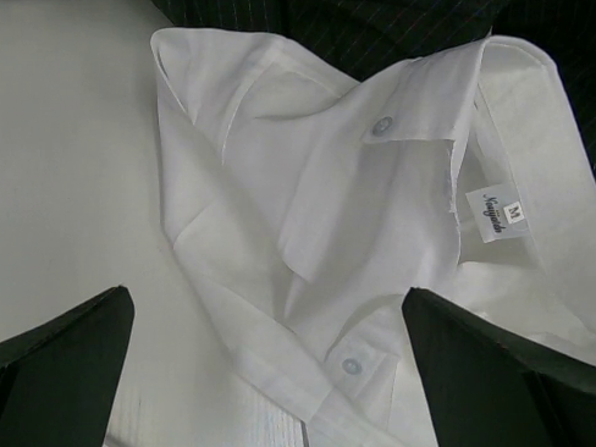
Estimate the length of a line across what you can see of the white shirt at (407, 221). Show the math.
True size ≈ 25.9 cm
Endpoints: (195, 290), (586, 164)
Size in the image = √((586 - 195)² + (290 - 164)²) = 411 px
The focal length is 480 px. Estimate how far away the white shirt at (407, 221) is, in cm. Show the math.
Depth = focal length · true size / size in the image = 480 · 25.9 / 411 = 30.2 cm
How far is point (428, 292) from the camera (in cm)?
13.8
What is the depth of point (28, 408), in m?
0.087
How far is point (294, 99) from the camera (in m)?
0.292
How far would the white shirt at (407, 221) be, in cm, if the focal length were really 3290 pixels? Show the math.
Depth = focal length · true size / size in the image = 3290 · 25.9 / 411 = 207.3 cm
